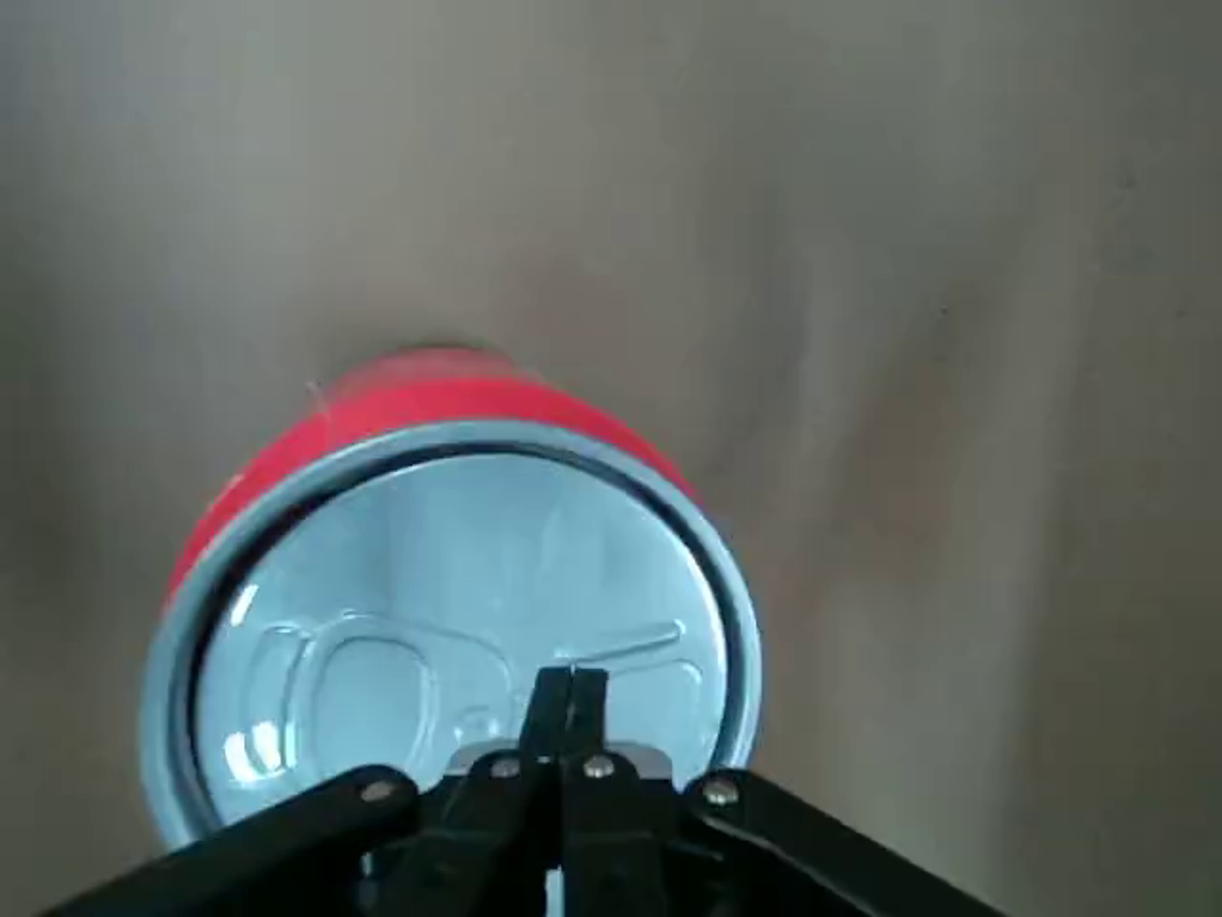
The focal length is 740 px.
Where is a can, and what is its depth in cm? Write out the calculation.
Position in the image: (455, 530)
Edge pixels: (164, 614), (724, 545)
Span in pixels = √((724 - 164)² + (614 - 545)²) = 564 px
Real span ≈ 12.9 cm
Distance = focal length × real span / span in pixels = 740 × 12.9 / 564 = 16.9 cm
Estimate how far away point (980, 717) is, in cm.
52.1
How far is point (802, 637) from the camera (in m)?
0.47
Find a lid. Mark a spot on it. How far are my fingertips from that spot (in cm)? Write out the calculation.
Where the fingertips would meet: pixel (575, 709), depth ≈ 15.6 cm
Lid: pixel (388, 635), depth ≈ 17.6 cm
Forward = object depth - fingertip depth = 17.6 - 15.6 = 2.0 cm
Right of the fingertips ≈ -4.6 cm
Down from the fingertips ≈ -1.1 cm
Total distance = √(forward² + right² + down²) = √(2.0² + (-4.6)² + (-1.1)²) = 5.1 cm
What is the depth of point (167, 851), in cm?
39.0
